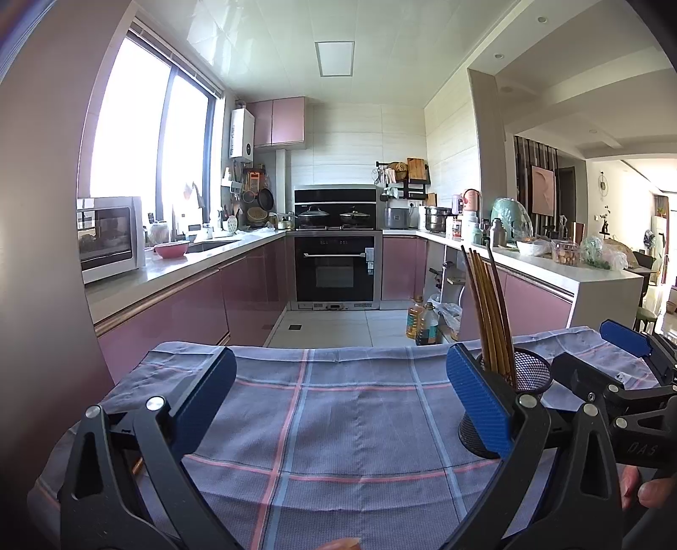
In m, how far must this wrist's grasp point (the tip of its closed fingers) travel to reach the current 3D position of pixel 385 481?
0.18

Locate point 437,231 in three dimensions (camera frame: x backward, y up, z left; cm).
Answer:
(-213.2, 36.7, -83.9)

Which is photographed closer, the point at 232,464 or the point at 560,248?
the point at 232,464

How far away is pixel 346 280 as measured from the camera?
252.6cm

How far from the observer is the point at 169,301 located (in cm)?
67.0

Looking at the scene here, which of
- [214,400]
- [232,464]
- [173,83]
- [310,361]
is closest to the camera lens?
[214,400]

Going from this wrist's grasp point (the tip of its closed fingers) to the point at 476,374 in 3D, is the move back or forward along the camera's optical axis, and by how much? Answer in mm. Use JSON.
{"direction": "back", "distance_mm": 45}

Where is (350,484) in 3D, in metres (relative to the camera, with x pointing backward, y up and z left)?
(-0.183, -0.196, -0.009)

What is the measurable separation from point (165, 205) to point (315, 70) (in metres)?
1.71

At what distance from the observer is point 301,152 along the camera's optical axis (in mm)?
2767

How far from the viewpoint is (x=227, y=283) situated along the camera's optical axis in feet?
3.77

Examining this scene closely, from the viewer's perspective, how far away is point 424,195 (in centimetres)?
281.9

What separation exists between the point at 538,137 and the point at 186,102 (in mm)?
4320

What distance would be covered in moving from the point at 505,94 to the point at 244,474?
3191mm

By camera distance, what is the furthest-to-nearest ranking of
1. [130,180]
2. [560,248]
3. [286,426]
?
[130,180] > [560,248] > [286,426]

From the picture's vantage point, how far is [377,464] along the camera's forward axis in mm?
207

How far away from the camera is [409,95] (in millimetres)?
2303

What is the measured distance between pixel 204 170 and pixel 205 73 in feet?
3.04

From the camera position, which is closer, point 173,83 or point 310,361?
point 310,361

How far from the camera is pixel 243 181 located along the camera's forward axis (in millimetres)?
2539

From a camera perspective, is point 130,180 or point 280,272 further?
point 280,272

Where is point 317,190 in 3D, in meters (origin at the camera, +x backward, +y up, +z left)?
(-2.745, 0.911, 0.250)

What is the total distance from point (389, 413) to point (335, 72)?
2557 mm

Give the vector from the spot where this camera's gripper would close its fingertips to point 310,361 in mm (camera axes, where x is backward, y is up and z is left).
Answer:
(-264, -104, 47)

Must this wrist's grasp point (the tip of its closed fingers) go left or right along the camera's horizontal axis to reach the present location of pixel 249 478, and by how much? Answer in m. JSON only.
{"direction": "left", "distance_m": 0.086}

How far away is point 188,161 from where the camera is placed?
1753 millimetres

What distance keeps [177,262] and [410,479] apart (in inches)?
38.37
